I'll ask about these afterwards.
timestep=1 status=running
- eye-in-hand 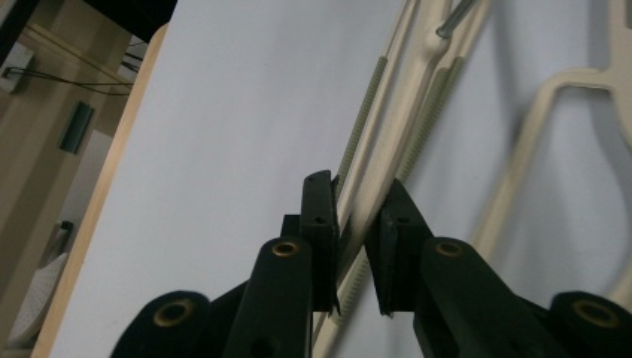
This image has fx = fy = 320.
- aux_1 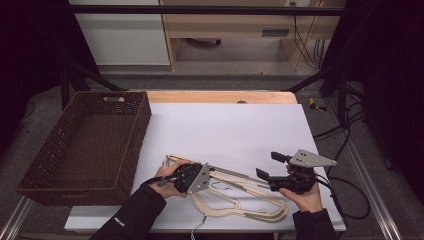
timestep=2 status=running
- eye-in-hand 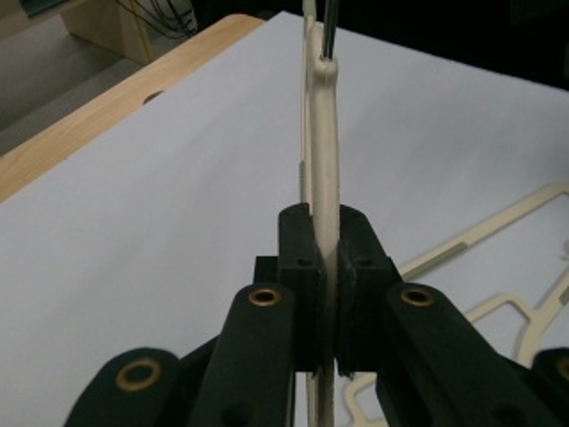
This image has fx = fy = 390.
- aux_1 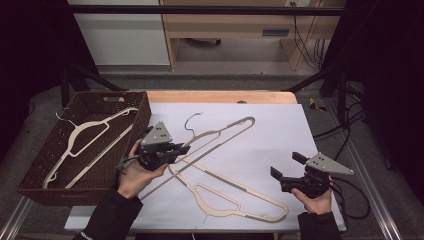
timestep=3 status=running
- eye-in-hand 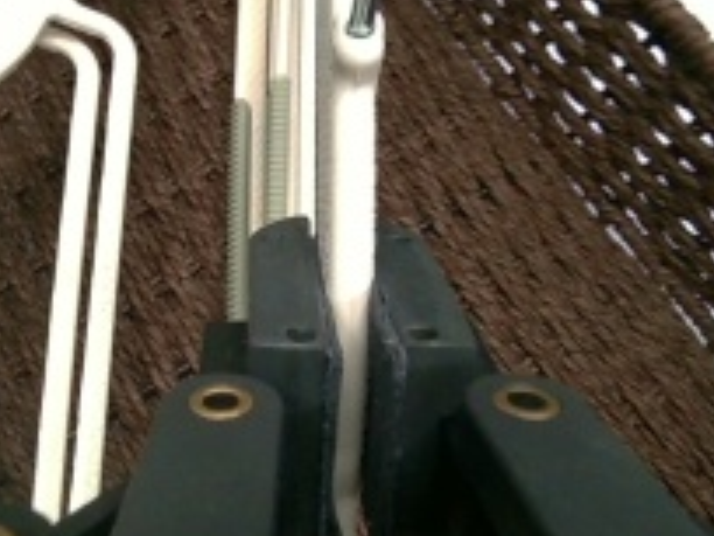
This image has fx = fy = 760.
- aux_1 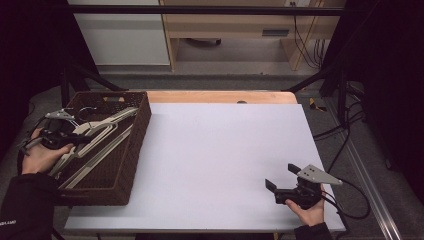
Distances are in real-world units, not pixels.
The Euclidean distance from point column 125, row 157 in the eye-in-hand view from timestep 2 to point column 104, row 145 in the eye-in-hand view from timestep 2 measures 4 cm.
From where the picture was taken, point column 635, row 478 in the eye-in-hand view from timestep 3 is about 7 cm away.
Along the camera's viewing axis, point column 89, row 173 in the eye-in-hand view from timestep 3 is 23 cm out.
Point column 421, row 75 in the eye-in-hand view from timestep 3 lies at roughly 26 cm from the camera.
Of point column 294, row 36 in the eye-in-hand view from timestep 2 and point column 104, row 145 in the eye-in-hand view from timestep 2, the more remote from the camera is point column 294, row 36 in the eye-in-hand view from timestep 2.
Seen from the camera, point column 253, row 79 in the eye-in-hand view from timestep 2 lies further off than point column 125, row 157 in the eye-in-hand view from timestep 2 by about 8 cm.
